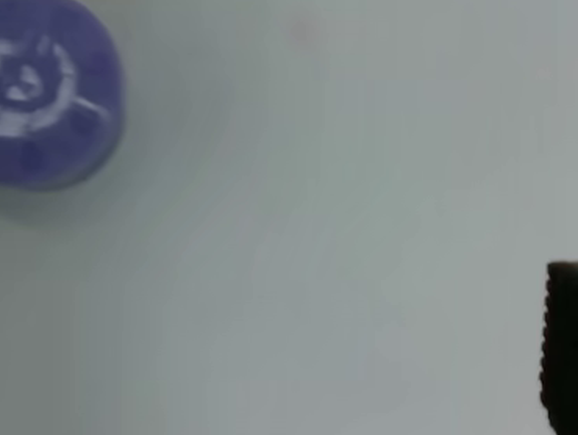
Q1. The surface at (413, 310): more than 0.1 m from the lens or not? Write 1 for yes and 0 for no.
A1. 1

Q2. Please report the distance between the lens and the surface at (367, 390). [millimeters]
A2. ~352 mm.

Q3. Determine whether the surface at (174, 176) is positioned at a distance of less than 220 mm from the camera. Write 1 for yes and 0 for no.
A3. 0

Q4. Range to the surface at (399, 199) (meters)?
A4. ~0.359 m.

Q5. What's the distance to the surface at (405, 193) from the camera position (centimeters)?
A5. ~36.0 cm.

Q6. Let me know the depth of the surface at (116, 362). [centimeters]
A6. ~34.4 cm.

